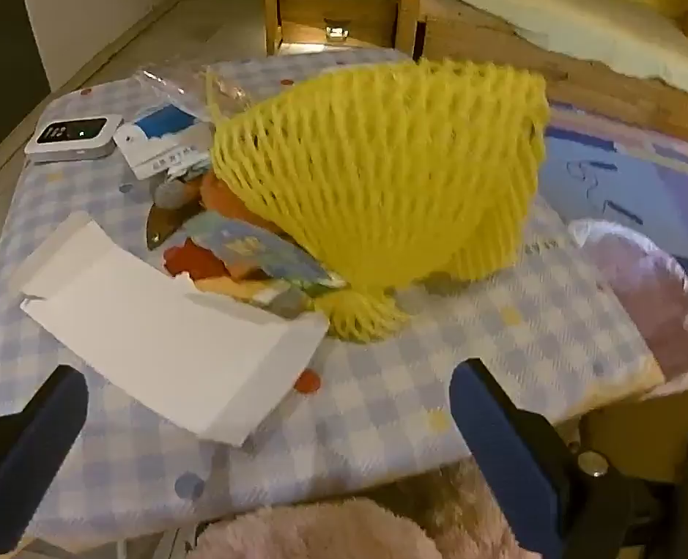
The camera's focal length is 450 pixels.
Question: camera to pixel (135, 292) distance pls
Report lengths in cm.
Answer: About 27.0 centimetres.

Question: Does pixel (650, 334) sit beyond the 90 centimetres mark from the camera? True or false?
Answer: False.

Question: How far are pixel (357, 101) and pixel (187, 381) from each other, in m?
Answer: About 0.172 metres.

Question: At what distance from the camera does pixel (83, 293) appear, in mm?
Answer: About 264 millimetres.

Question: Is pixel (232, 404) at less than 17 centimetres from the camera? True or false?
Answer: False.

